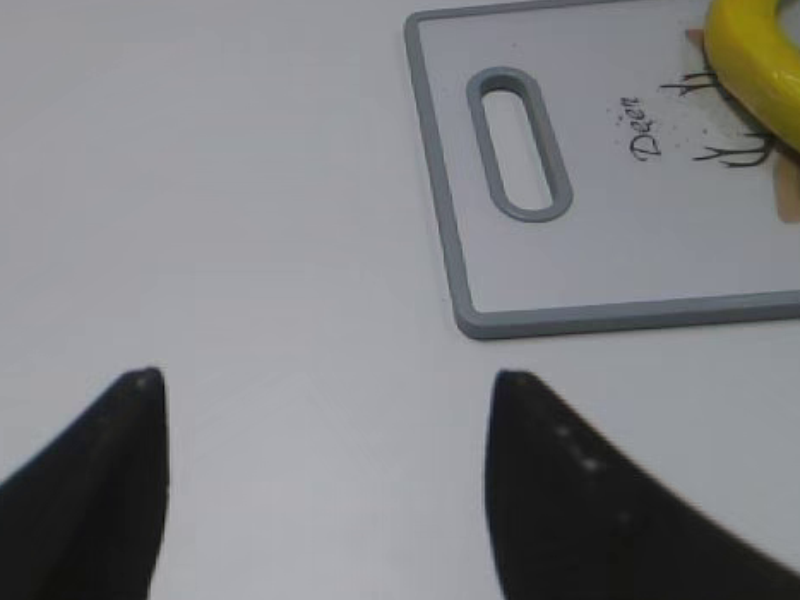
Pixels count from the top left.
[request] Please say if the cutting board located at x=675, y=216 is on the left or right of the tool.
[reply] right
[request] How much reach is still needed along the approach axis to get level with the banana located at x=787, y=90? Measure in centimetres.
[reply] 30.2 centimetres
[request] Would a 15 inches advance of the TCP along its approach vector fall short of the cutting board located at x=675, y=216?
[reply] no
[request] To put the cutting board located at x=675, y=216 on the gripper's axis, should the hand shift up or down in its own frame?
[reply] down
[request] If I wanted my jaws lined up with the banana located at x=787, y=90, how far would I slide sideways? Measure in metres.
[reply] right by 0.225 metres
